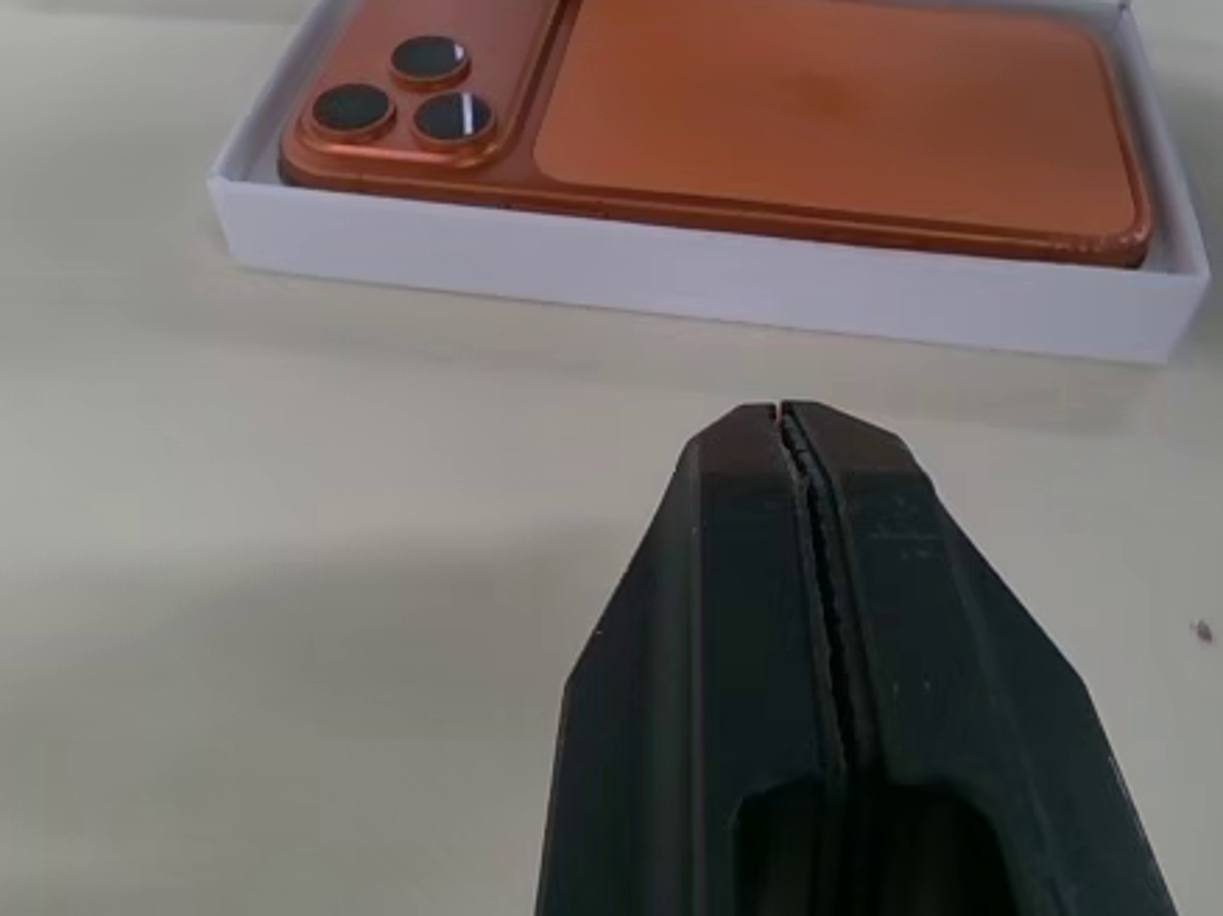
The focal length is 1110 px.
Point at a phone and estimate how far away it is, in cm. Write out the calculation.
Position in the image: (716, 107)
Opposite edges: (321, 71), (1133, 144)
Size in the image = sqrt((1133 - 321)**2 + (144 - 71)**2) = 815 px
Real size ~ 14.8 cm
Depth = focal length * real size / size in the image = 1110 * 14.8 / 815 = 20.2 cm
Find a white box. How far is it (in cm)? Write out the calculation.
Position in the image: (356, 238)
Opposite edges: (257, 98), (1188, 189)
Size in the image = sqrt((1188 - 257)**2 + (189 - 98)**2) = 935 px
Real size ~ 16.8 cm
Depth = focal length * real size / size in the image = 1110 * 16.8 / 935 = 19.9 cm
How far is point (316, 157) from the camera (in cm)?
18.5
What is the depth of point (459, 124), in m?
0.188
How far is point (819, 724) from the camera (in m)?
0.060
